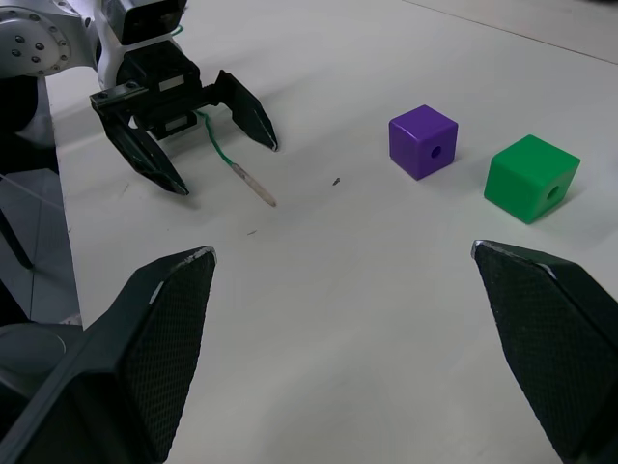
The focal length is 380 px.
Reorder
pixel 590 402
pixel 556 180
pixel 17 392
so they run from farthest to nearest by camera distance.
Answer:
pixel 17 392
pixel 556 180
pixel 590 402

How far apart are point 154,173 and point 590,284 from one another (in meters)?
0.229

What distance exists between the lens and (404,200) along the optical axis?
0.218m

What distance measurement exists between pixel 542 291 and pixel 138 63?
25.8cm

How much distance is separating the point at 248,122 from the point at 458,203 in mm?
158

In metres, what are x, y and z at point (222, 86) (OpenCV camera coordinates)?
(-0.066, -0.108, 0.288)

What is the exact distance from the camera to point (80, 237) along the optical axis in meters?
0.246

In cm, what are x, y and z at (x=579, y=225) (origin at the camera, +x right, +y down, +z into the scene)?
(13.3, -0.1, 18.3)

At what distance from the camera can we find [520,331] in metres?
0.081

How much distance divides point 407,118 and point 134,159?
17.1cm

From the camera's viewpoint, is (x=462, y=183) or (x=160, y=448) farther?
(x=462, y=183)

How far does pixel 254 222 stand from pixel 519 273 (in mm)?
166

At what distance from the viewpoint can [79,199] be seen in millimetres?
274

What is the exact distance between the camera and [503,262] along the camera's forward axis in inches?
3.46

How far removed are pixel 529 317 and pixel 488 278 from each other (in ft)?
0.066

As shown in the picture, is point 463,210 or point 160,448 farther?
point 463,210

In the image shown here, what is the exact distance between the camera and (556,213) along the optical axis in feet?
0.625

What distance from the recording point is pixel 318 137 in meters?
0.272

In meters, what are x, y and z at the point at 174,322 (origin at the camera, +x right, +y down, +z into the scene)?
(-0.026, 0.018, 0.073)

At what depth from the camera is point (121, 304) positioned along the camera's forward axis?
0.216 ft

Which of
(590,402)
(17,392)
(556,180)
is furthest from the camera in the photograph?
(17,392)

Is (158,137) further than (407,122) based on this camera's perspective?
Yes

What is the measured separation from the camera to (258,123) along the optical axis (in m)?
0.270
